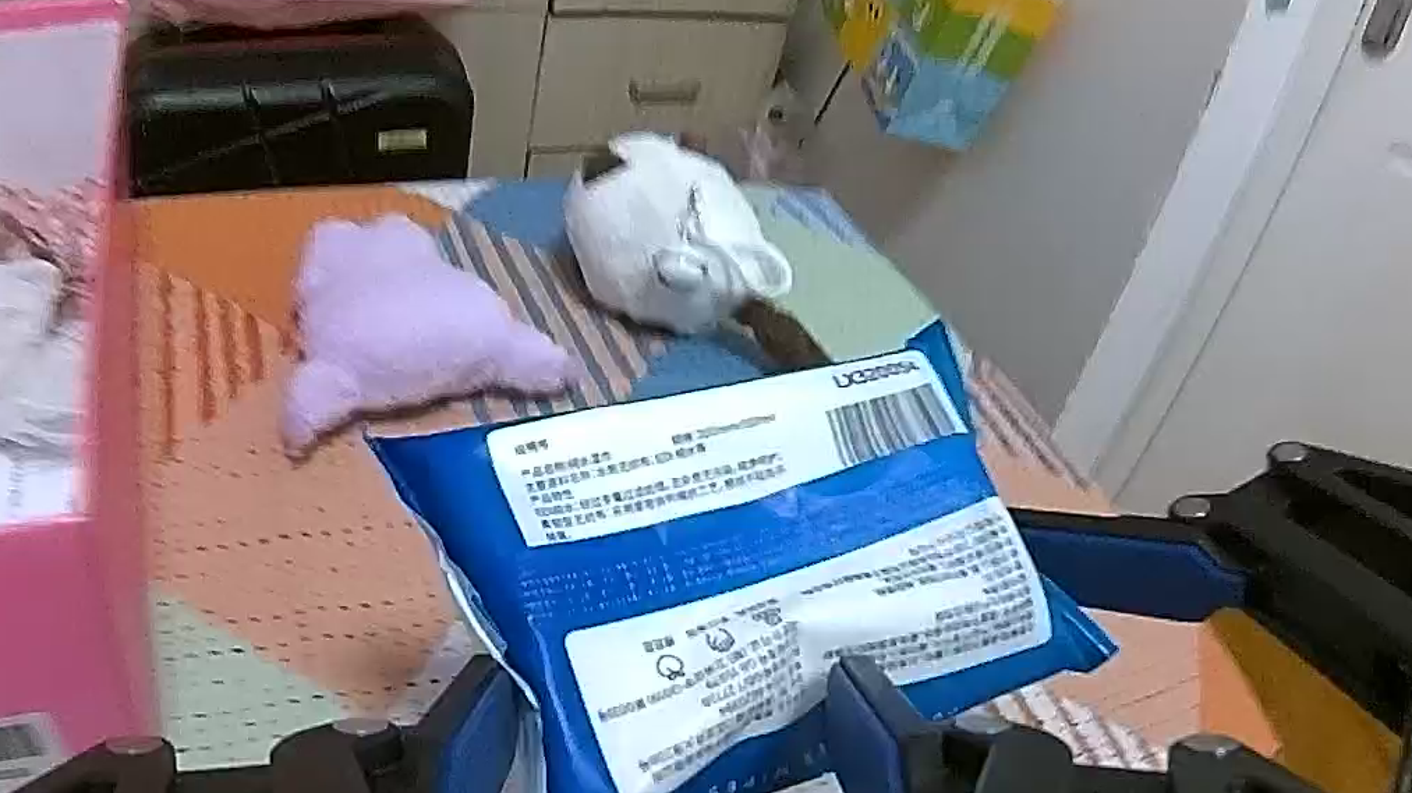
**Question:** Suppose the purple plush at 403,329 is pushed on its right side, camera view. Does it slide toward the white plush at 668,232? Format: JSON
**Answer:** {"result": "no"}

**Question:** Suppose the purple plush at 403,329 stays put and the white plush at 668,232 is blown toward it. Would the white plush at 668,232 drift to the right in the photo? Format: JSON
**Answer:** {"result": "no"}

